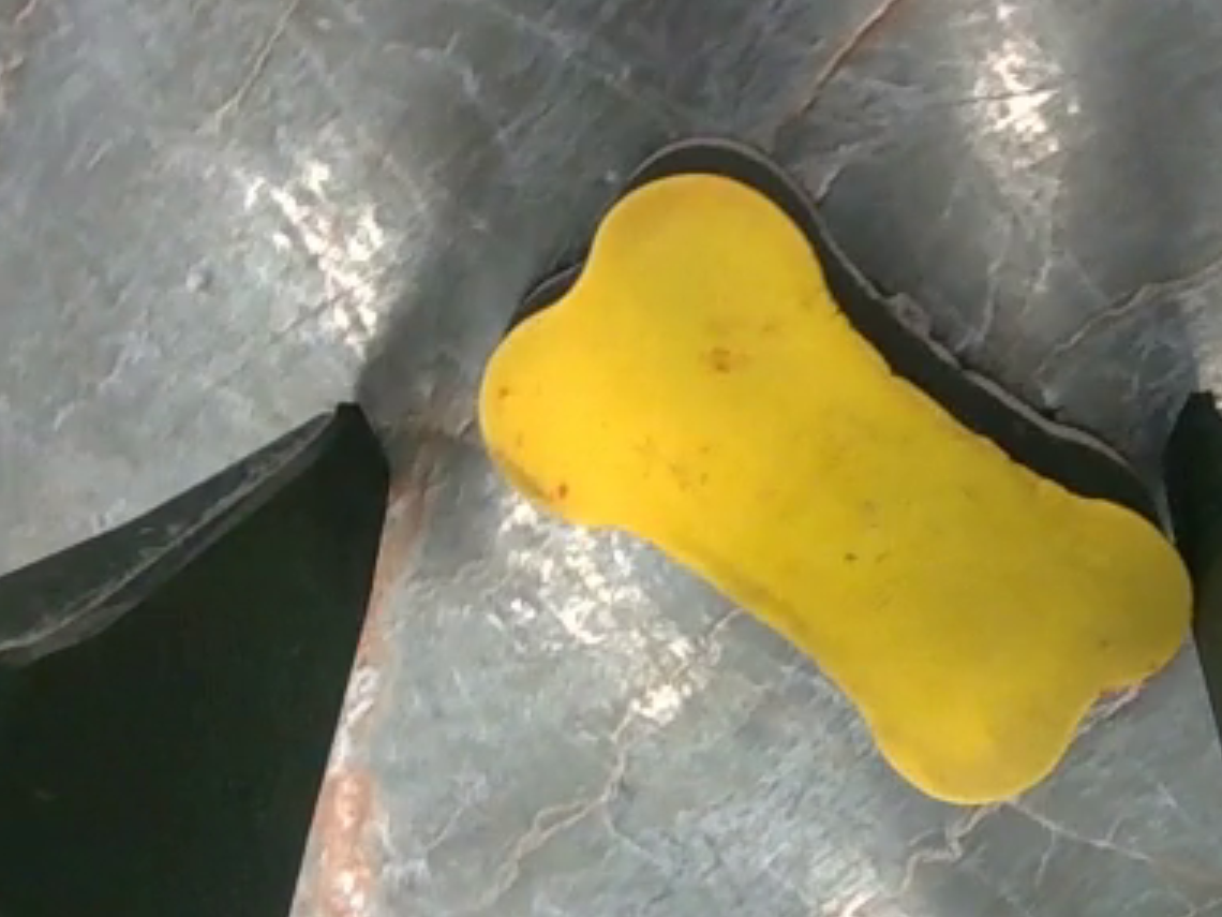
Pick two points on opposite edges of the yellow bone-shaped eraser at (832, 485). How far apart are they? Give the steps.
Real span ~ 6.4 cm
Edges: (576, 270), (1090, 703)
Span in the image = sqrt((1090 - 576)**2 + (703 - 270)**2) = 672 px
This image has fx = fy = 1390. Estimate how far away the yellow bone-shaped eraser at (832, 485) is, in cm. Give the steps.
Depth = focal length * real span / span in the image = 1390 * 6.4 / 672 = 13.2 cm
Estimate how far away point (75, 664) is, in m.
0.085
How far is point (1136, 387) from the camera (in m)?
0.150
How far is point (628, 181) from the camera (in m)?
0.144
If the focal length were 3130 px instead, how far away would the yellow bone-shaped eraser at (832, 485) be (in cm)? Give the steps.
Depth = focal length * real span / span in the image = 3130 * 6.4 / 672 = 29.8 cm
